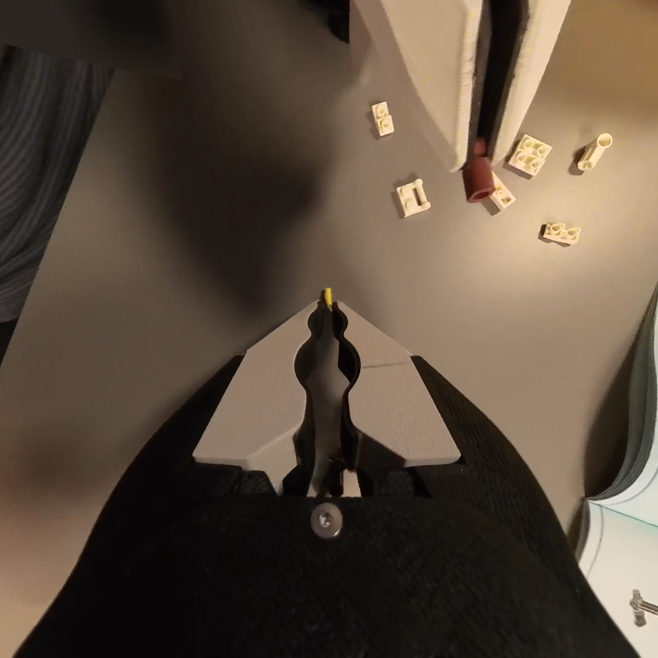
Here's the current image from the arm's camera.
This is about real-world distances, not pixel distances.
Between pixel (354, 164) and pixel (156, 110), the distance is 12 centimeters.
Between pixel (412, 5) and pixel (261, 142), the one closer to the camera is pixel (412, 5).
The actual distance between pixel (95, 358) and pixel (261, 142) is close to 16 centimeters.
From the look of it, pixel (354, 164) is 16 centimeters from the camera.
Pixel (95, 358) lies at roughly 16 centimeters from the camera.
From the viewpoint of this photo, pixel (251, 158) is 16 centimeters away.
